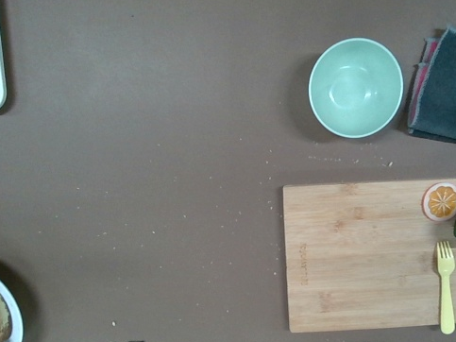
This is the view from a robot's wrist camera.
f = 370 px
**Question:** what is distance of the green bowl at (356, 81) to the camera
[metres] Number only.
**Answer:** 0.496

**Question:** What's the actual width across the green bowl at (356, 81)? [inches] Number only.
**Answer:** 4.7

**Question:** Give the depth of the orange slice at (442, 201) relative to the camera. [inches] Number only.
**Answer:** 21.1

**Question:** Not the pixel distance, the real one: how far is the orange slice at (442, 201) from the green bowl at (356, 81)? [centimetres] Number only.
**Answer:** 21.4

